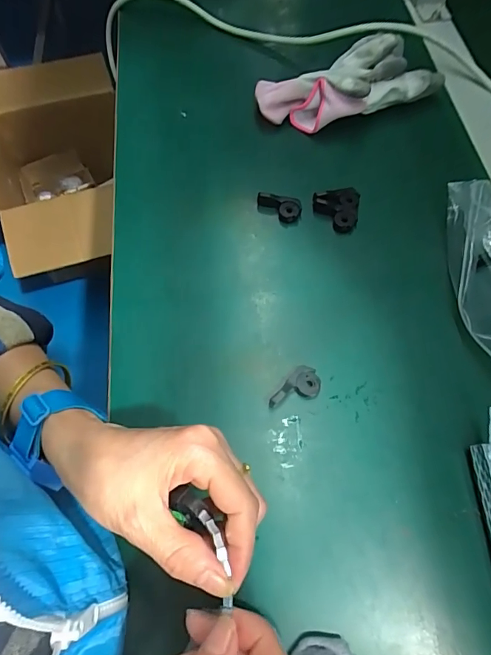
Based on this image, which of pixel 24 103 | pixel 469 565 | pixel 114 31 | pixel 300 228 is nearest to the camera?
pixel 469 565

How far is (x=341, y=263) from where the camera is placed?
396 mm

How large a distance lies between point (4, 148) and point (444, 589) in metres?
1.47

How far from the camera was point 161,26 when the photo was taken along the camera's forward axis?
0.64 m

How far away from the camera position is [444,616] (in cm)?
28.3

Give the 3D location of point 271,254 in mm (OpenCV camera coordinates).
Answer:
(25, -71, 405)

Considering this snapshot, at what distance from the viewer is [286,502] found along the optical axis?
0.32 meters

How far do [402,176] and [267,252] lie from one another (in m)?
0.18

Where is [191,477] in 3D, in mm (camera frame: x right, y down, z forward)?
(-25, 71, 198)

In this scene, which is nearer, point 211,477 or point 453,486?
point 211,477

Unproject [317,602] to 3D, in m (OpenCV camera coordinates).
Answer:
(0.050, 0.191, 0.290)

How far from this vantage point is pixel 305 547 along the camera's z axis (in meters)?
0.30

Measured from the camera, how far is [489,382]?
346 mm

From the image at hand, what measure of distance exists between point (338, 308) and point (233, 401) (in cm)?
12.5

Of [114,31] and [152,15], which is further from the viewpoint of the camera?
[114,31]

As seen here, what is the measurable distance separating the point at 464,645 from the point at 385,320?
23.8 centimetres

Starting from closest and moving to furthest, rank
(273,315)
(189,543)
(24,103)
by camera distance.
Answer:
(189,543)
(273,315)
(24,103)

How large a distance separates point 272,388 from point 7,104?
126.9cm

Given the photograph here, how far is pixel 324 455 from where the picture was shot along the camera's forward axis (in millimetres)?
328

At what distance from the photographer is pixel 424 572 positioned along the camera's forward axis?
0.965 ft

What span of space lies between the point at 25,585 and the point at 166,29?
0.73m

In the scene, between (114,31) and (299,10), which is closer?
(299,10)

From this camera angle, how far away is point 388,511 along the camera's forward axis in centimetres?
31.0
